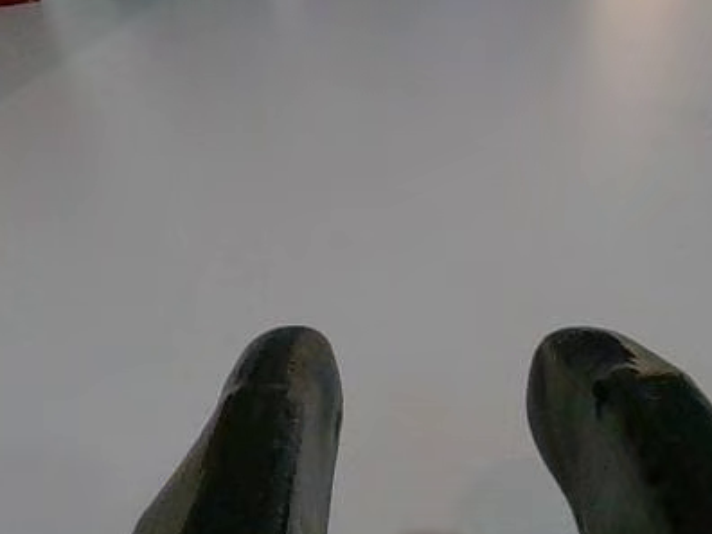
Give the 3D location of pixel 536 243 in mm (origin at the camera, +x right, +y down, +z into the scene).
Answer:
(50, -6, 201)

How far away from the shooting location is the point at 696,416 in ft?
0.228

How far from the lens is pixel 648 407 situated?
72 millimetres

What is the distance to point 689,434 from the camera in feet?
0.220

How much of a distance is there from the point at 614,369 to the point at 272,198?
0.609 ft

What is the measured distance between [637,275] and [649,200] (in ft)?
0.132

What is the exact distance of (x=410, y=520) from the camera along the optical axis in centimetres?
12.7

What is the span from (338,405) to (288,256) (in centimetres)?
11.9

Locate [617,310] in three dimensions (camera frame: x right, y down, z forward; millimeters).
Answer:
(63, 10, 171)

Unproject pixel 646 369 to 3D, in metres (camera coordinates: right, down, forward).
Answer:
(0.032, 0.011, 0.078)

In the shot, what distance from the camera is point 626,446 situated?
2.79 inches

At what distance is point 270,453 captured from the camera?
0.223ft

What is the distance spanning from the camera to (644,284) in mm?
177

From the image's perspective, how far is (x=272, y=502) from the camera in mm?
63

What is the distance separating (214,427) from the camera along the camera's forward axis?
0.244ft
